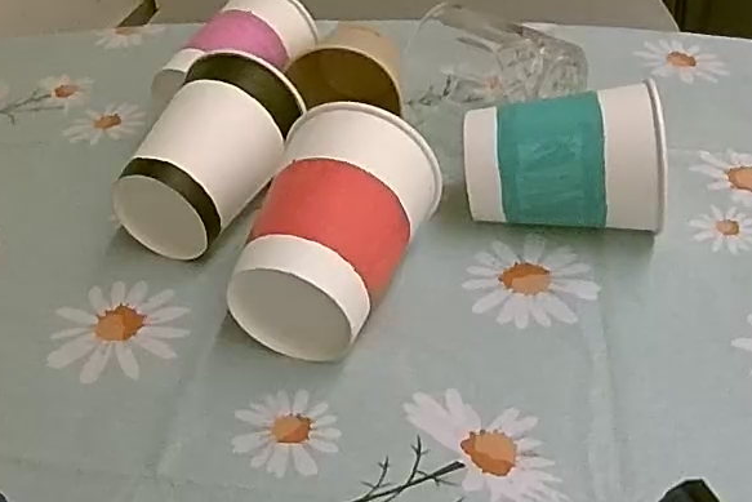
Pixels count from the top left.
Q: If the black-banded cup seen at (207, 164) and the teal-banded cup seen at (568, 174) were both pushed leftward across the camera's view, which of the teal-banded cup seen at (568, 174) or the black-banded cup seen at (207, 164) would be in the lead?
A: The black-banded cup
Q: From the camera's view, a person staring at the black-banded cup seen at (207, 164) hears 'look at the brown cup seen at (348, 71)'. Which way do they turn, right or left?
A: Right
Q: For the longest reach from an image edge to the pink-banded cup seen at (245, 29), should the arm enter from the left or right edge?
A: Right
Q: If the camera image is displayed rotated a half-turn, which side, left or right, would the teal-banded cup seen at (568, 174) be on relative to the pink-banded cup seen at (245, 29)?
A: Left
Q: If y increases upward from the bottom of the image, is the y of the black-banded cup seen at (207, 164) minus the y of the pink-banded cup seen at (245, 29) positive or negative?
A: Negative
